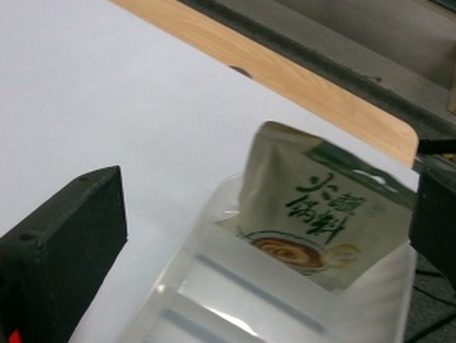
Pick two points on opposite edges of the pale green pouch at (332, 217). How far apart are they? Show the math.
Actual span ≈ 11.8 cm
Endpoints: (246, 169), (392, 250)
Span in the image = √((392 - 246)² + (250 - 169)²) = 167 px
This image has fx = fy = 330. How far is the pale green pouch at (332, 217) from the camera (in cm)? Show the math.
Depth = focal length × actual span / span in the image = 330 × 11.8 / 167 = 23.3 cm
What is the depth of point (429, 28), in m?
1.700
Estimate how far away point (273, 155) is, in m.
0.207
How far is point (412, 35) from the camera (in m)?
1.636
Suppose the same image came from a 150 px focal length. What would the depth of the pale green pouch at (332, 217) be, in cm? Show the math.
Depth = focal length × actual span / span in the image = 150 × 11.8 / 167 = 10.6 cm
